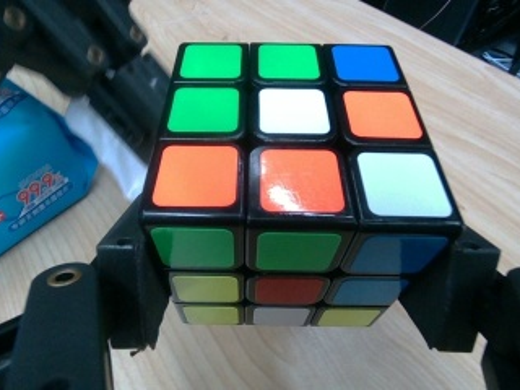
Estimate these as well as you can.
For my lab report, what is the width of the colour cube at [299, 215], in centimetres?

Approximately 4.9 cm

